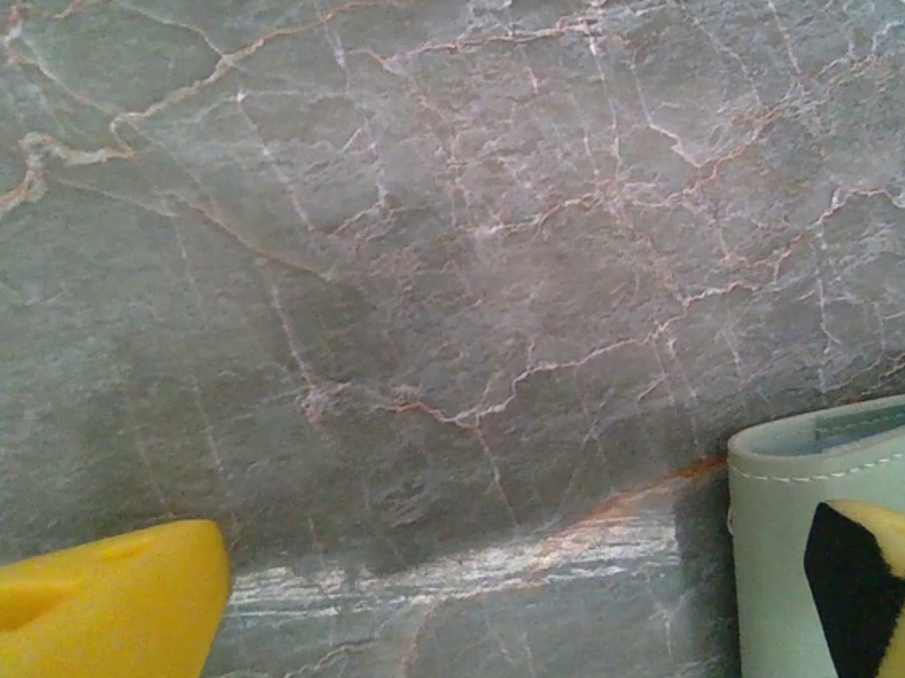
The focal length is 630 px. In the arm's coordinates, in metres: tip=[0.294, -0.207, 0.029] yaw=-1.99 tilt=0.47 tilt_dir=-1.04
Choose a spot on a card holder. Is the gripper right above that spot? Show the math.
Card holder: pixel (788, 524)
Spot straight below the gripper: (486, 490)
Error right in the picture ≈ 0.048 m
Error up in the picture ≈ -0.006 m
Picture right, in the arm's axes = (cos(yaw), sin(yaw)) = (cos(-1.99), sin(-1.99)) = (-0.407, -0.913)
Picture up, in the arm's axes = (-sin(yaw), cos(yaw)) = (0.913, -0.407)
Move = error right × picture right + error up × picture up = 0.048 × (-0.407, -0.913) + (-0.006) × (0.913, -0.407) = (-0.025, -0.041) m
New position = tip + move = (0.294, -0.207) + (-0.025, -0.041) = (0.269, -0.248) m
Distance to move = √((-0.025)² + (-0.041)²) = 0.048 m
Lined up (within 0.02 m)? 0.048 ≥ 0.02, so no
